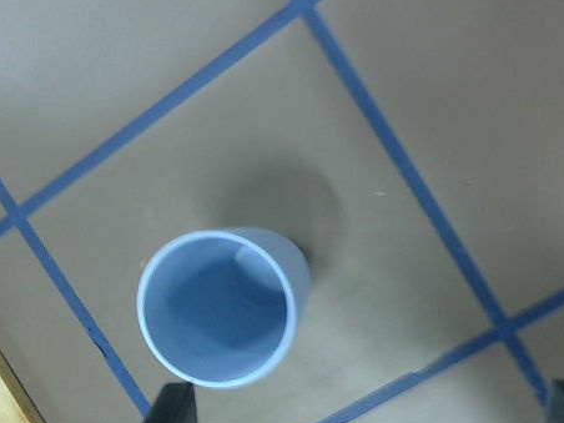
<question>Left or right of the claw is the cup seen at 222,293? Answer in a sentence.</question>
<answer>Compared with the jaws, the cup seen at 222,293 is off to the left.</answer>
<question>Robot self-check: advance 100 mm in gripper direction; still short of the cup seen at 222,293? Write 1 for yes and 0 for no.</question>
<answer>1</answer>
